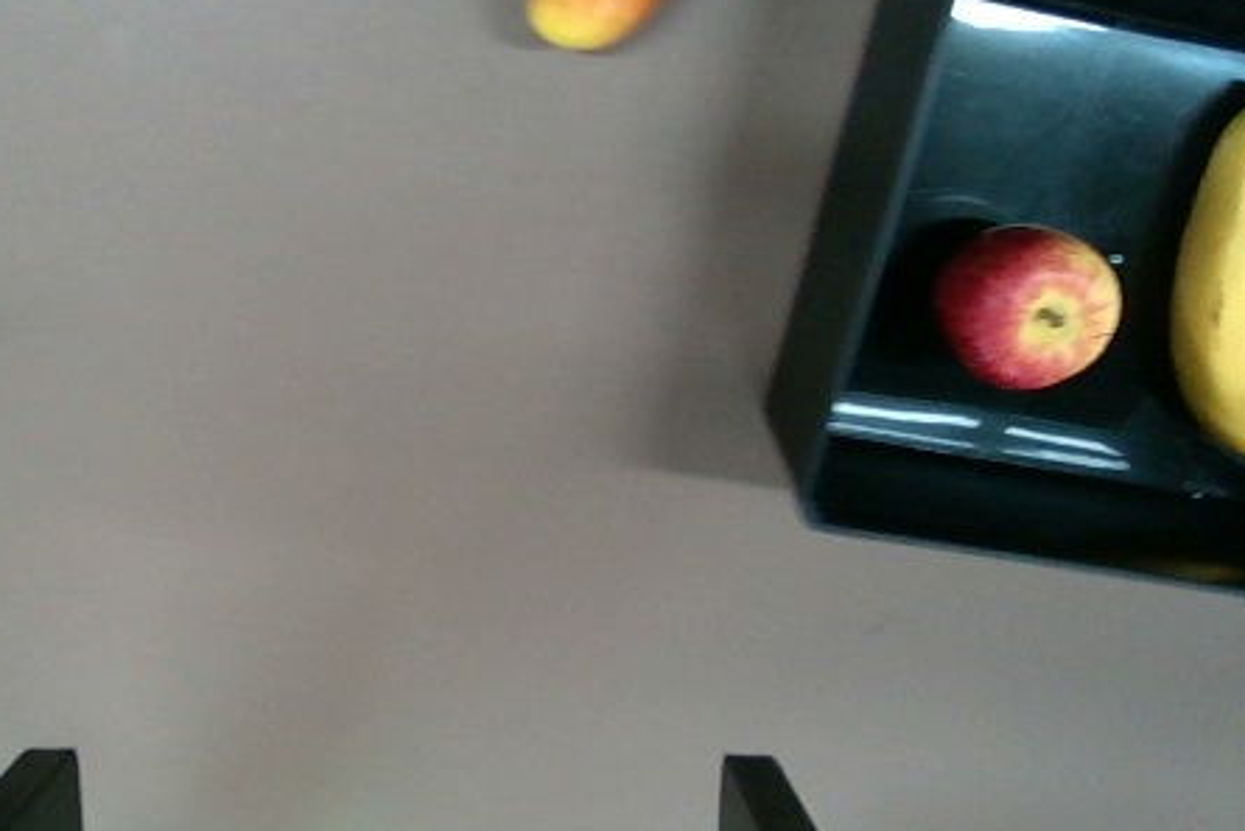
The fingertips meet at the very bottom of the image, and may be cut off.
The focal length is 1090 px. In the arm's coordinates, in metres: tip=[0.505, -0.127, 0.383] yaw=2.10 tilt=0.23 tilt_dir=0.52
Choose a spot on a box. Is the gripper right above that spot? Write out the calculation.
Box: at (854, 289)
Spot straight below the gripper: (445, 280)
Offset right in the image ≈ 0.170 m
Offset up in the image ≈ 0.012 m
Image right, in the arm's axes = (cos(yaw), sin(yaw)) = (cos(2.10), sin(2.10)) = (-0.505, 0.863)
Image up, in the arm's axes = (-sin(yaw), cos(yaw)) = (-0.863, -0.505)
Move = offset right × image right + offset up × image up = 0.170 × (-0.505, 0.863) + 0.012 × (-0.863, -0.505) = (-0.096, 0.141) m
Goal = tip + move = (0.505, -0.127) + (-0.096, 0.141) = (0.409, 0.014) m
Distance to move = √((-0.096)² + 0.141²) = 0.171 m
Lined up (within 0.02 m)? 0.171 ≥ 0.02, so no
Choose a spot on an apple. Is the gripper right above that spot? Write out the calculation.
Apple: at (1028, 309)
Spot straight below the gripper: (445, 280)
Offset right in the image ≈ 0.254 m
Offset up in the image ≈ -0.002 m
Image right, in the arm's axes = (cos(yaw), sin(yaw)) = (cos(2.10), sin(2.10)) = (-0.505, 0.863)
Image up, in the arm's axes = (-sin(yaw), cos(yaw)) = (-0.863, -0.505)
Move = offset right × image right + offset up × image up = 0.254 × (-0.505, 0.863) + (-0.002) × (-0.863, -0.505) = (-0.127, 0.220) m
Goal = tip + move = (0.505, -0.127) + (-0.127, 0.220) = (0.378, 0.093) m
Distance to move = √((-0.127)² + 0.220²) = 0.254 m
Lined up (within 0.02 m)? 0.254 ≥ 0.02, so no
